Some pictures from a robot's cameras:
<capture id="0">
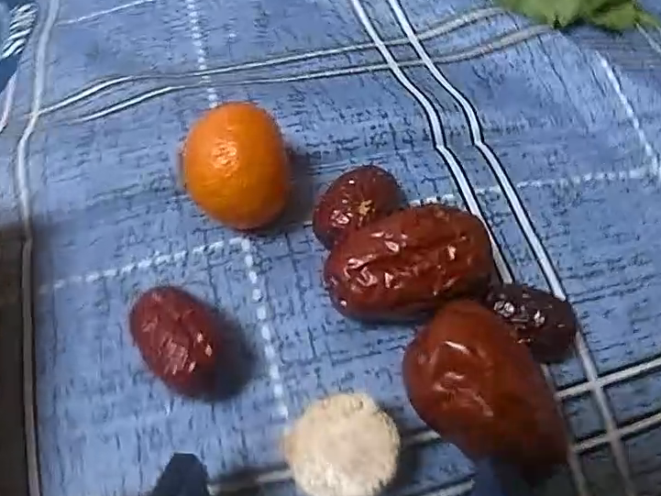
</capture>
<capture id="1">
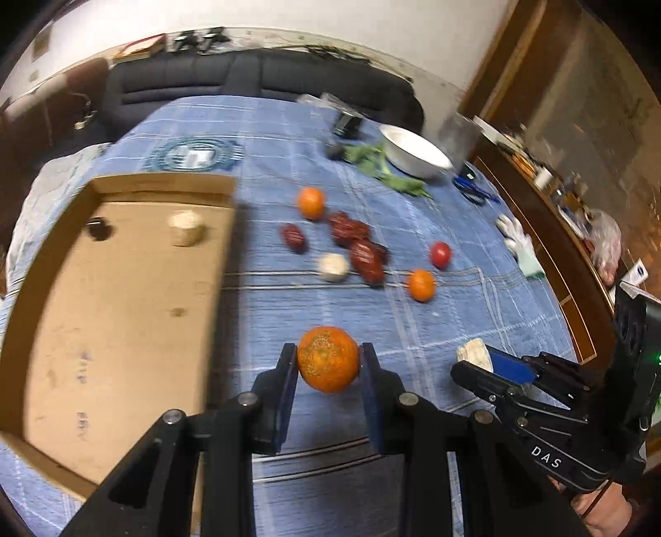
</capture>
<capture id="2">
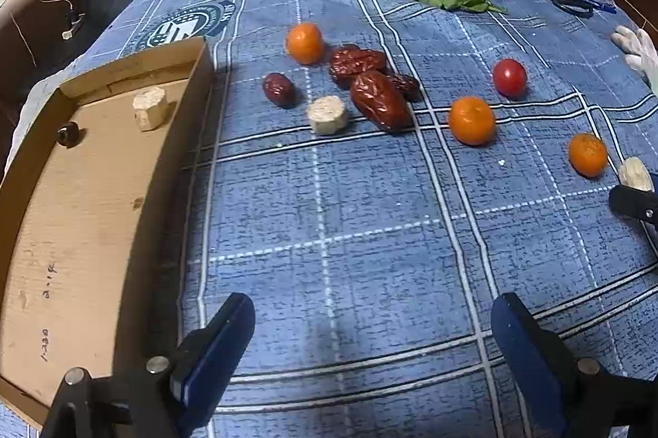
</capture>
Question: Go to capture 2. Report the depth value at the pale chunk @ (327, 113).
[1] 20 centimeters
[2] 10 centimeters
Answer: [1]

